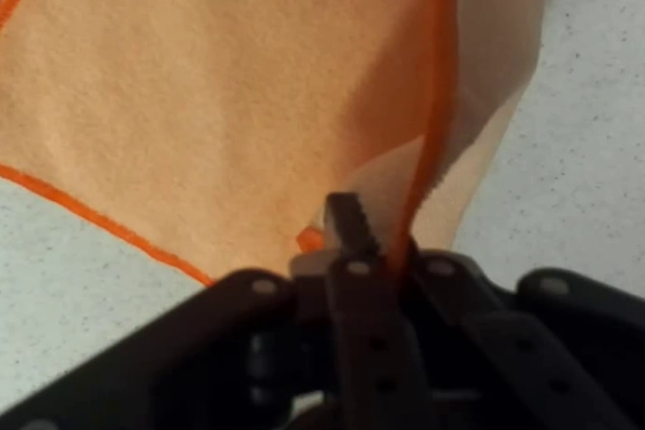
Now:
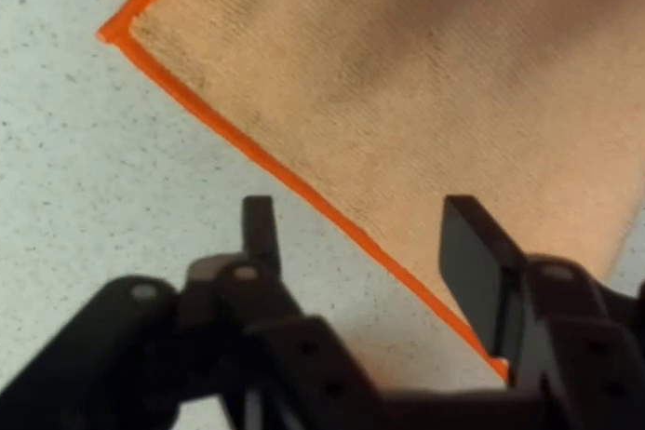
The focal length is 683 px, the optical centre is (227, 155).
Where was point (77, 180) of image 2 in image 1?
out of view
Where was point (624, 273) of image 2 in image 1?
hidden
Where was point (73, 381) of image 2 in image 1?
on the gripper
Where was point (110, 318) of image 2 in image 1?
on the gripper
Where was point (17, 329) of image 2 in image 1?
out of view
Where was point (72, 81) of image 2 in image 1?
out of view
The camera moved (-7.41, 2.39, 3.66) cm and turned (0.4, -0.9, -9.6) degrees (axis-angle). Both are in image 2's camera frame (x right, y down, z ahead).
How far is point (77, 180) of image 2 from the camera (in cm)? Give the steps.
In image 1: out of view, so can't triangulate
Depth ≈ 25.8 cm
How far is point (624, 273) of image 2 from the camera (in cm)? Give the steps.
In image 1: hidden, so can't triangulate
Depth ≈ 28.9 cm
